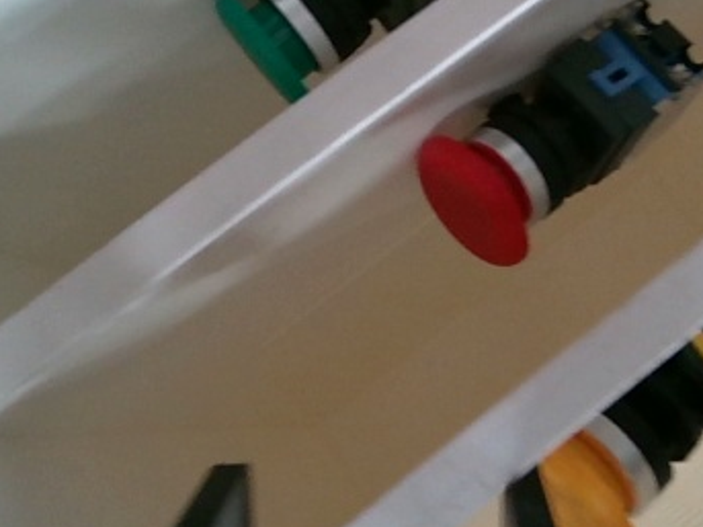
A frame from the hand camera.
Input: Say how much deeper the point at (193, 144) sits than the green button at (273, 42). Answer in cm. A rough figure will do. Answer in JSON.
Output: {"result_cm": 5}
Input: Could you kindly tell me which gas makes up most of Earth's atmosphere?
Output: Nitrogen
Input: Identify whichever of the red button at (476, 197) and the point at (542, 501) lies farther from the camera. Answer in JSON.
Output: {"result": "red button at (476, 197)"}
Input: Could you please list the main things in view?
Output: Green, red and orange push buttons, and pale dividers
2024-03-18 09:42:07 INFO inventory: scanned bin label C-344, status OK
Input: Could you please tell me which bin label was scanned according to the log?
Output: C-344
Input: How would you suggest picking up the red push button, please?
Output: Grip it gently by its black body
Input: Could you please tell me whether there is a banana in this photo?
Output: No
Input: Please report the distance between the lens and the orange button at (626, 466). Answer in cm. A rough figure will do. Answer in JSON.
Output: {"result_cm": 15}
